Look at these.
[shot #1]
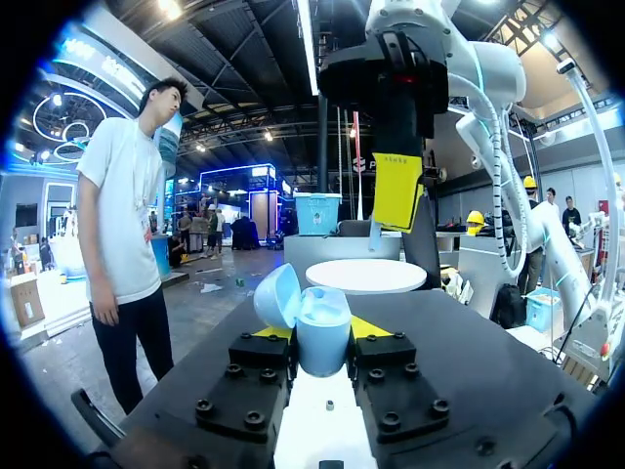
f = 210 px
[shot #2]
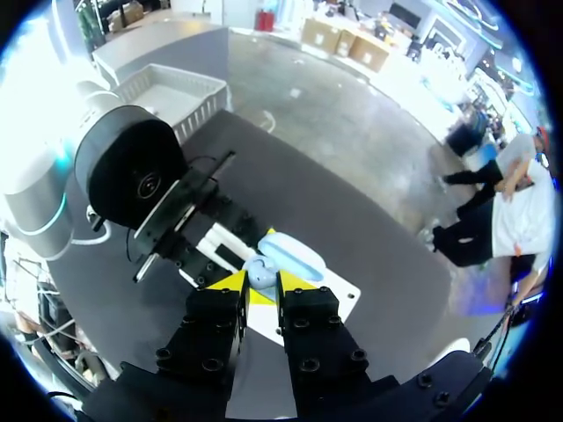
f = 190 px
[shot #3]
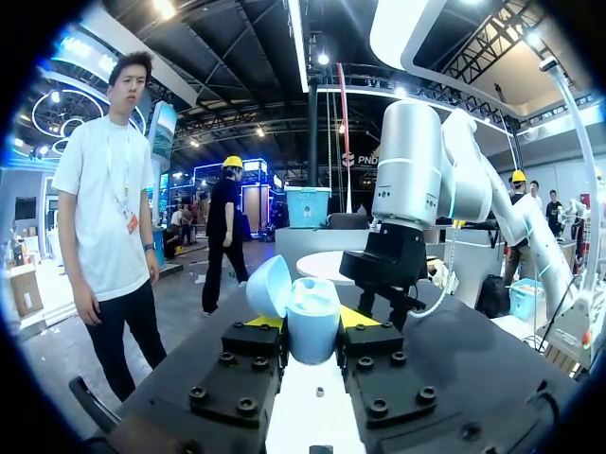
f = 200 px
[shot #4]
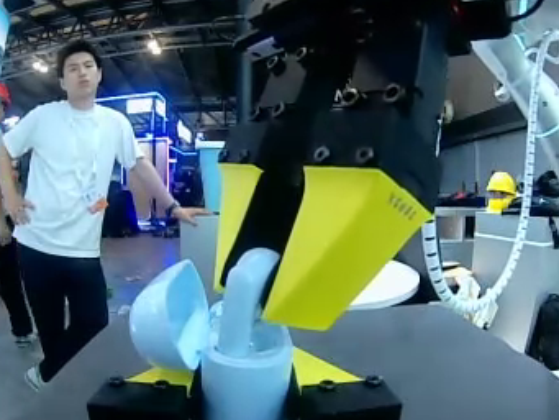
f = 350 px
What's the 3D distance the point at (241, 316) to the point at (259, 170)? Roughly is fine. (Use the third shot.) I get 567 cm.
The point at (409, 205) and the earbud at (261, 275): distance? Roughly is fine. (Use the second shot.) About 162 cm apart.
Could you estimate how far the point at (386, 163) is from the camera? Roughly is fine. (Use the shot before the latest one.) I'd say 24 cm.
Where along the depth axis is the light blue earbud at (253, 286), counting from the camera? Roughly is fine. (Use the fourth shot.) 8 cm from the camera.
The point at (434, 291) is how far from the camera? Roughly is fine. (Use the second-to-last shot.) The point at (434, 291) sits about 53 cm away.
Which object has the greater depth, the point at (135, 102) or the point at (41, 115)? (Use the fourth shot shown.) That's the point at (135, 102).
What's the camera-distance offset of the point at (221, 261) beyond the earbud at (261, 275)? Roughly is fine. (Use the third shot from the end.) By about 18 cm.
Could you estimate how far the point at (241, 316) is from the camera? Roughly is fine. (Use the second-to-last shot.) 44 cm from the camera.
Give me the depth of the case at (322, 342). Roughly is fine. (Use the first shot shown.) That's 9 cm.
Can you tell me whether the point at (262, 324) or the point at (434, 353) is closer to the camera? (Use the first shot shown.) It looks like the point at (434, 353) is nearer.
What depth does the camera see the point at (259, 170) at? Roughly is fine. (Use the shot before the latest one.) Close to 556 cm.
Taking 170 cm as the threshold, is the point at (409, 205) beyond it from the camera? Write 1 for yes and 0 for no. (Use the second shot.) 0
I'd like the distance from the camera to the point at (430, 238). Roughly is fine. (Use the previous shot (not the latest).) Roughly 243 cm.
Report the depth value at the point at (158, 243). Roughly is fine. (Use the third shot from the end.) The depth is 11 cm.
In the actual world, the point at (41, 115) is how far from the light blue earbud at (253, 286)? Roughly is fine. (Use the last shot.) About 125 cm, straight-line.
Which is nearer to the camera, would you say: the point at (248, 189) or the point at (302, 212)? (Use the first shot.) The point at (302, 212) is closer to the camera.
